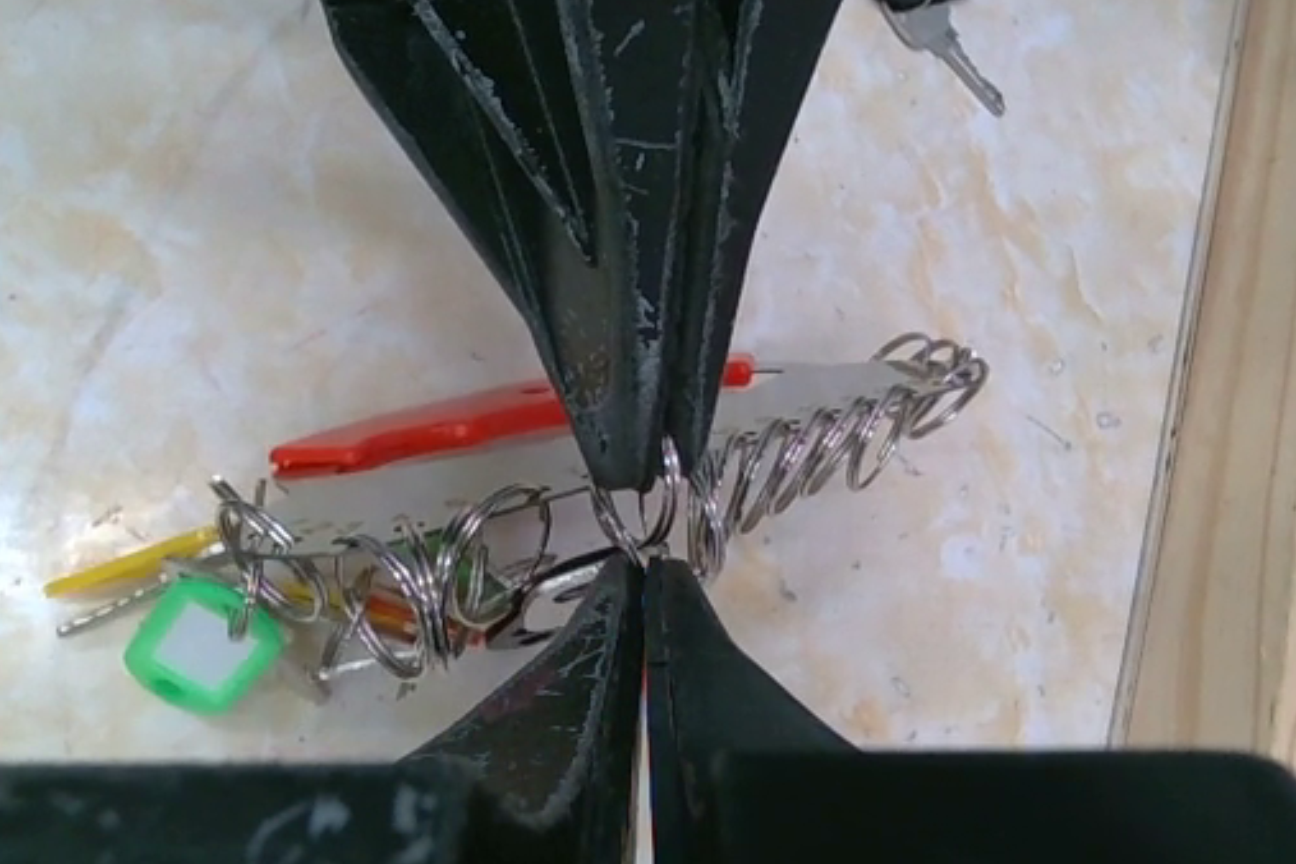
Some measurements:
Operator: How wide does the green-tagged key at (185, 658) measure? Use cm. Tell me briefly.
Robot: About 2.4 cm.
